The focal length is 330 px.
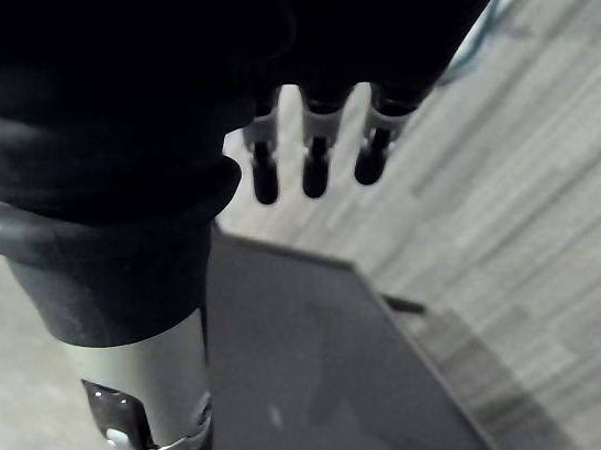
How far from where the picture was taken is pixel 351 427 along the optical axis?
10.67 inches

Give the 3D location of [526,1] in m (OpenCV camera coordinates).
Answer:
(0.420, -0.415, 0.616)

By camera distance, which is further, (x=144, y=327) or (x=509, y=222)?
(x=509, y=222)

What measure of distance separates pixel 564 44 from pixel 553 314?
0.449 meters

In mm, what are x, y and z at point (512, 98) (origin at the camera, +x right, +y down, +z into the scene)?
(385, -231, 605)

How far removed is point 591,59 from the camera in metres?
0.523

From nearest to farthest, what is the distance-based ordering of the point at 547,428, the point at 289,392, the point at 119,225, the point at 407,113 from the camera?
the point at 119,225 < the point at 407,113 < the point at 289,392 < the point at 547,428

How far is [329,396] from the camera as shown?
0.928 feet

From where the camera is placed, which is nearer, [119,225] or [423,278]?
[119,225]

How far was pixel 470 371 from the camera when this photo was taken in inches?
22.79

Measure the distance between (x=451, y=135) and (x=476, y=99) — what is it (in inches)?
3.10

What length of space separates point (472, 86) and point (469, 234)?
300 millimetres

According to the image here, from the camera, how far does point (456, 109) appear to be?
684mm

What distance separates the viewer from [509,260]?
55.9cm

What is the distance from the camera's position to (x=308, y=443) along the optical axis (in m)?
0.237

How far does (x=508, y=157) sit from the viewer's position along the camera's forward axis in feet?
1.939

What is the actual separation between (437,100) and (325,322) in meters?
0.582

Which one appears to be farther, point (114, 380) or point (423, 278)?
point (423, 278)

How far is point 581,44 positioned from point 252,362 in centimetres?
69.6

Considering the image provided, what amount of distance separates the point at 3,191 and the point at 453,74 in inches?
31.97

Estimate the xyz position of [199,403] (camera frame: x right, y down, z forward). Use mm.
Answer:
(-29, 51, 93)

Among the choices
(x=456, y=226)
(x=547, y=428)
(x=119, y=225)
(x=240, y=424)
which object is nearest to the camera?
(x=119, y=225)

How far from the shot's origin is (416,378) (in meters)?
0.382
